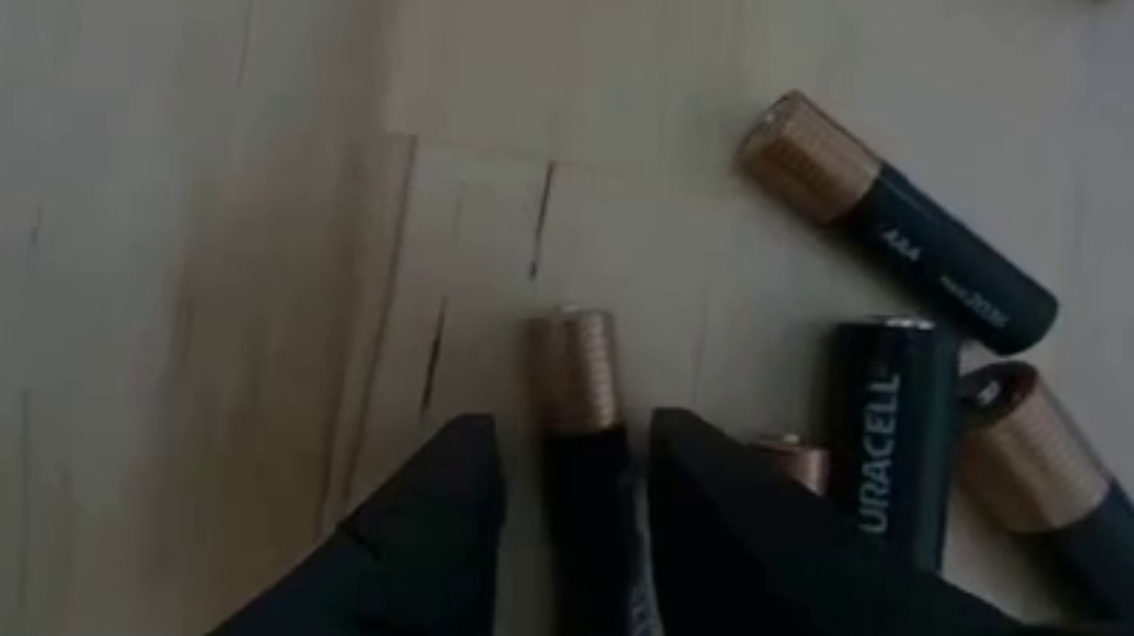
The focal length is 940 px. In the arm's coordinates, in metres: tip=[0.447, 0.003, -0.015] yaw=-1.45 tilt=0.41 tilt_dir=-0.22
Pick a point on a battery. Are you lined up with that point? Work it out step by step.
Battery: pixel (582, 459)
Spot straight below the gripper: (544, 445)
Gap right in the image ≈ 0.003 m
Gap up in the image ≈ -0.001 m
Image right, in the arm's axes = (cos(yaw), sin(yaw)) = (cos(-1.45), sin(-1.45)) = (0.121, -0.993)
Image up, in the arm's axes = (-sin(yaw), cos(yaw)) = (0.993, 0.121)
Move = gap right × image right + gap up × image up = 0.003 × (0.121, -0.993) + (-0.001) × (0.993, 0.121) = (-0.001, -0.003) m
Target = tip + move = (0.447, 0.003) + (-0.001, -0.003) = (0.446, 0.000) m
Distance to move = √((-0.001)² + (-0.003)²) = 0.003 m
Lined up (within 0.02 m)? 0.003 < 0.02, so yes
